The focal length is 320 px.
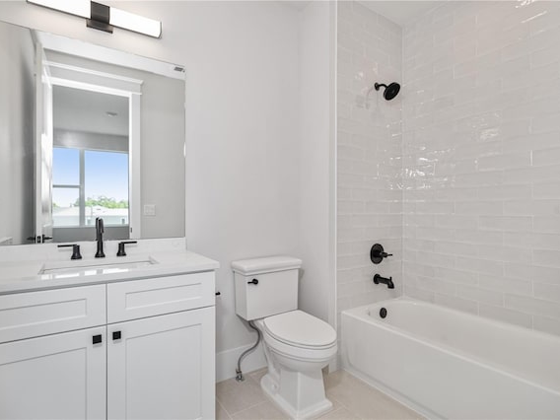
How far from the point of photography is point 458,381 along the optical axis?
161 centimetres

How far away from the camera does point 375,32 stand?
248cm

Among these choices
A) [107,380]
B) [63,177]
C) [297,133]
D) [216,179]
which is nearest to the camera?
[107,380]

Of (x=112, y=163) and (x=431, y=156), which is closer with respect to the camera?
(x=112, y=163)

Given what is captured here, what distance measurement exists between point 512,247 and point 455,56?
4.51 feet

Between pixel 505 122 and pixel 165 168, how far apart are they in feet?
7.03

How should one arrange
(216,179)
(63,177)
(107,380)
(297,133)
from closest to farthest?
(107,380), (63,177), (216,179), (297,133)

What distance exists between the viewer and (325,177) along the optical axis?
89.2 inches

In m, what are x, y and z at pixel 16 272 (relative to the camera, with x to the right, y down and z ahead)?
(-1.09, 0.26, 1.30)

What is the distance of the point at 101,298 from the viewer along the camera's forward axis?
4.19ft

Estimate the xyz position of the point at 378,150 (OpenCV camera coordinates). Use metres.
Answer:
(0.76, -0.46, 2.49)

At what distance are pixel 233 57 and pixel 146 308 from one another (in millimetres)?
1698

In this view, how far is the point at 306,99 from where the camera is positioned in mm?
2449

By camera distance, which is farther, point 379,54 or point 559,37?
point 379,54

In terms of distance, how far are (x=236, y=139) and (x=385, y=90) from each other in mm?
1231

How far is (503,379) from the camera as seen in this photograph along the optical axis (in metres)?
1.47

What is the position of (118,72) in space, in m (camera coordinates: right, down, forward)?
(-0.93, -0.79, 1.83)

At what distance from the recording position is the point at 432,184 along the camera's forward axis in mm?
2458

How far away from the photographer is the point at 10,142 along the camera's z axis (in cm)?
154

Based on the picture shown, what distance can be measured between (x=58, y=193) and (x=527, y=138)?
269 centimetres

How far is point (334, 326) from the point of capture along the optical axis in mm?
2232

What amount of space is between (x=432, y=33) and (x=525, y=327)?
7.02 feet

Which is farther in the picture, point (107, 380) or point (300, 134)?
point (300, 134)
